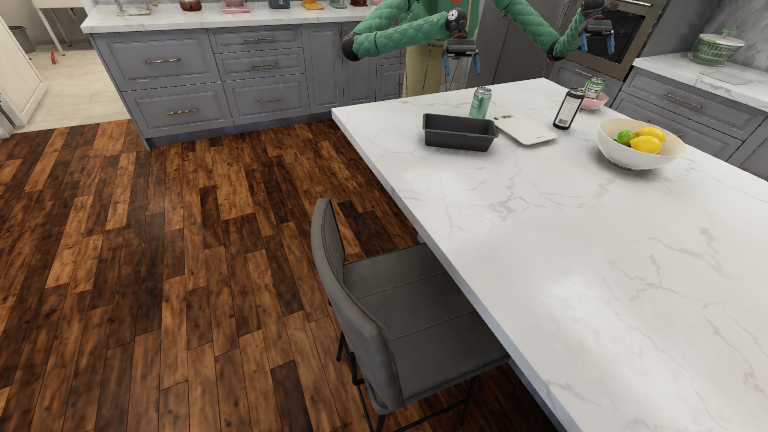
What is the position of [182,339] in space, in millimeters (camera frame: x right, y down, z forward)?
(-948, 581, 1483)

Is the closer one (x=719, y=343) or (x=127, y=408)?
(x=719, y=343)

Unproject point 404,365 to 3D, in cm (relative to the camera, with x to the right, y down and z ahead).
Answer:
(5.1, 37.3, 78.7)

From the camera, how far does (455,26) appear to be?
46.68 inches

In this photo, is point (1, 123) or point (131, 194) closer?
point (131, 194)

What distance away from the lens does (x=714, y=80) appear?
72.95 inches

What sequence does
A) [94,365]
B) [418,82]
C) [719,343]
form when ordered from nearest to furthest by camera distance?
[719,343] < [94,365] < [418,82]

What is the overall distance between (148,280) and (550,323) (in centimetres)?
193.9

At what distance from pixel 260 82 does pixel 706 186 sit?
9.215ft

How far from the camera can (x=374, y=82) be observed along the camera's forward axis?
10.061ft

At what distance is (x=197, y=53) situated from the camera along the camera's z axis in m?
2.317

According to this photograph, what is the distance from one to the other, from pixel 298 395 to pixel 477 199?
1114mm

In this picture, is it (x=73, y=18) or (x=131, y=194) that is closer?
(x=131, y=194)

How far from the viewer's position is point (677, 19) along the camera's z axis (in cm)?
204.8

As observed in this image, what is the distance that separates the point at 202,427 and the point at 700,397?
4.999 ft

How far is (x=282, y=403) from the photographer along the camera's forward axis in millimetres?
1312

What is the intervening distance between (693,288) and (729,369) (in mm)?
187

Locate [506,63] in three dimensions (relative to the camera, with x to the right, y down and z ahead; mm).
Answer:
(1163, -1448, 2994)

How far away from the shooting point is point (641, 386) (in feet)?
1.784

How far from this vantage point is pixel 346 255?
1.907 m

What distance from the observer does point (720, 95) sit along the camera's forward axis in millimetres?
1807

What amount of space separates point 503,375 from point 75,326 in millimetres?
2026

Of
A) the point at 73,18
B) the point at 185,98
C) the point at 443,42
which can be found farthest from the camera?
the point at 73,18
